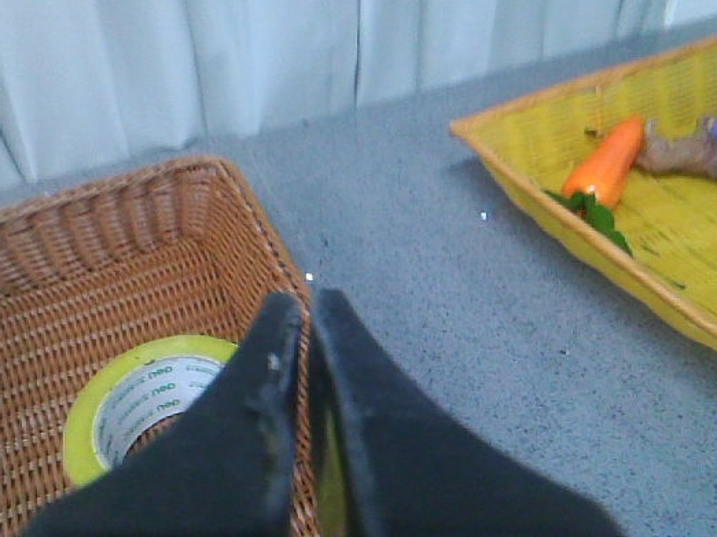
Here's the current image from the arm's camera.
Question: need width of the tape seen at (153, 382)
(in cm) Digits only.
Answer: 4.5

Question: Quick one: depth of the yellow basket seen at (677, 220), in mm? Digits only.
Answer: 544

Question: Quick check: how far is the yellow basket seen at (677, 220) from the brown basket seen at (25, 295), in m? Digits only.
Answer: 0.510

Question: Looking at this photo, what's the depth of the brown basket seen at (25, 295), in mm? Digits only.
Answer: 510

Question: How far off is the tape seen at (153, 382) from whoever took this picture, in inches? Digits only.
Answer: 15.3

